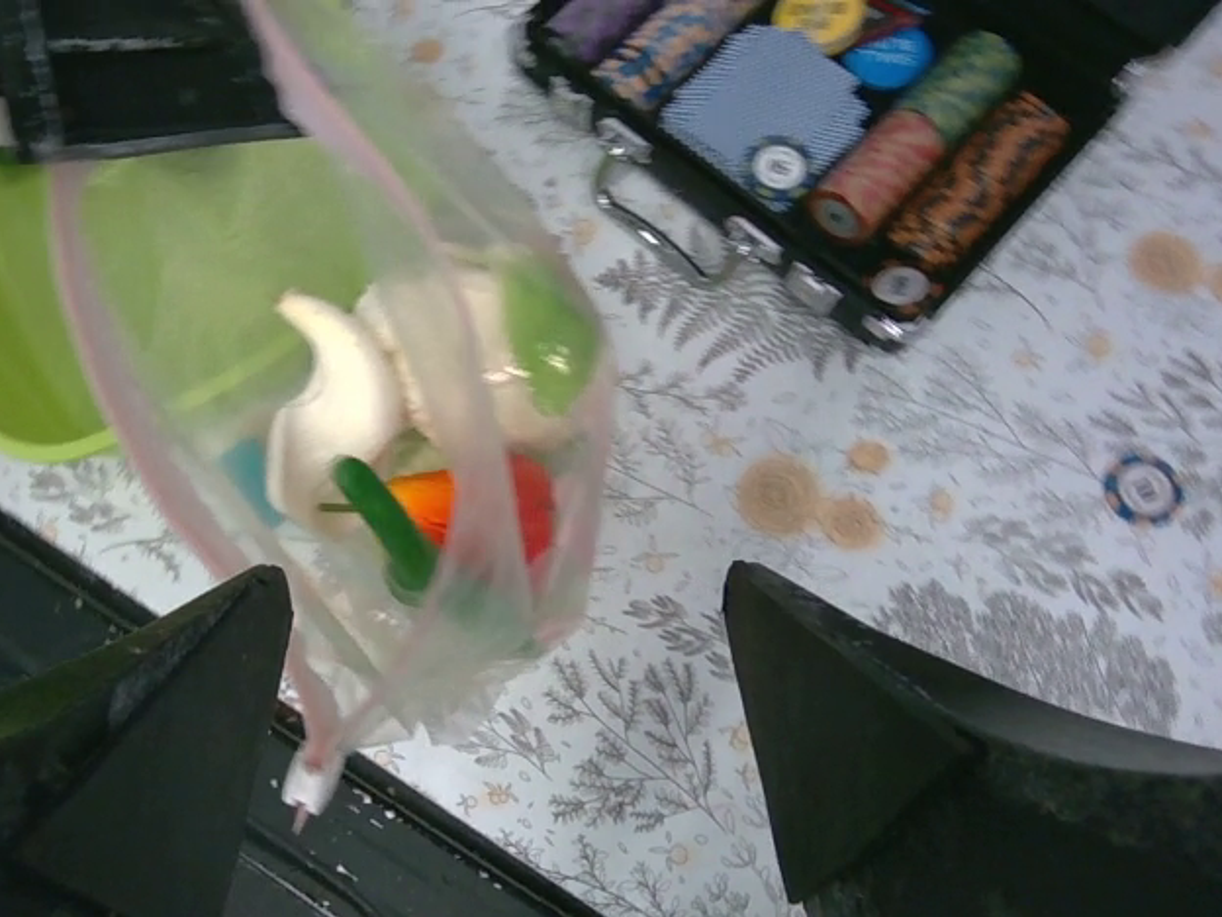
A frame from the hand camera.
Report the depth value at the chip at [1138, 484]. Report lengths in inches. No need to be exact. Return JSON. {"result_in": 18}
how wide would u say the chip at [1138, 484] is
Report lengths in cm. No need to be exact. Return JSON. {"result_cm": 4}
